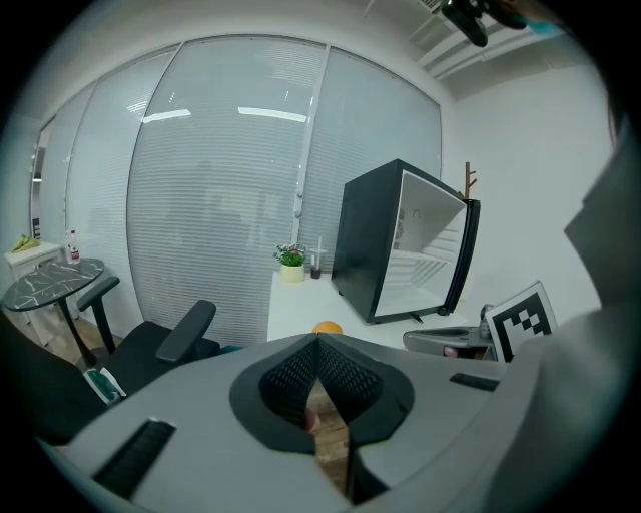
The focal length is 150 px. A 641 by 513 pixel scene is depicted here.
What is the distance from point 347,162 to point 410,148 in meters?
0.547

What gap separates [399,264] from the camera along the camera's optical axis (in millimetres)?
669

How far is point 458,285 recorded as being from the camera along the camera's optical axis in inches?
19.13

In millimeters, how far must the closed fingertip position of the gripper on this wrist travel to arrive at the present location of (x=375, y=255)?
338

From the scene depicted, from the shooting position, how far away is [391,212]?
357 millimetres

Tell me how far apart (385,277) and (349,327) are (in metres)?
0.187

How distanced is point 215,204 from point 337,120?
32.74 inches

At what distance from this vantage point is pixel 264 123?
0.631 meters

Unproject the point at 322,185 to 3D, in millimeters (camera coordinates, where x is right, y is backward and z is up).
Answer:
(4, -786, 387)

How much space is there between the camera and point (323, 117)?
687 millimetres

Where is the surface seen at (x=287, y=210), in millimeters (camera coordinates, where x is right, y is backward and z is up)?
(-178, -777, 242)

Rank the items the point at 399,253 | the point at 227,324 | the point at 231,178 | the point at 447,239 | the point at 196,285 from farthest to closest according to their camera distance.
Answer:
the point at 227,324, the point at 196,285, the point at 231,178, the point at 447,239, the point at 399,253

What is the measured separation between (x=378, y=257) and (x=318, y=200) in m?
0.533

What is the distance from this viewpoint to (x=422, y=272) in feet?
2.115

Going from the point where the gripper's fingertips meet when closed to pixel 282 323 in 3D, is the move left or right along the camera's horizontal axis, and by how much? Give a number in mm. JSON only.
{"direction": "left", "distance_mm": 119}

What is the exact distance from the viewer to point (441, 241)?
0.554 metres

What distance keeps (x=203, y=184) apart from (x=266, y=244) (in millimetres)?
476

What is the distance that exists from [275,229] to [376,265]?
0.574 meters

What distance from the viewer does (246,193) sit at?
27.85 inches

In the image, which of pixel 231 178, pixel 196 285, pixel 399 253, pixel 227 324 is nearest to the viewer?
pixel 399 253

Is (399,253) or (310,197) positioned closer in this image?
(399,253)

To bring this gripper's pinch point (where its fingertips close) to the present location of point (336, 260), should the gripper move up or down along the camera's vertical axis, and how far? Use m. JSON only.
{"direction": "up", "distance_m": 0.036}

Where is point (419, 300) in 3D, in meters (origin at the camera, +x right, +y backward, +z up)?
(0.398, -0.541, -0.179)

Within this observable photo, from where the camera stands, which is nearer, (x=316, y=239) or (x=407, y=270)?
(x=407, y=270)

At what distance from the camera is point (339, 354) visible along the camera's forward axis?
0.255 feet

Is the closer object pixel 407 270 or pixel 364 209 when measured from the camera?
pixel 364 209

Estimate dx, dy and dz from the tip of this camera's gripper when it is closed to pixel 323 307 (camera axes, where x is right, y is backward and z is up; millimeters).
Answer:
(-2, -422, -132)
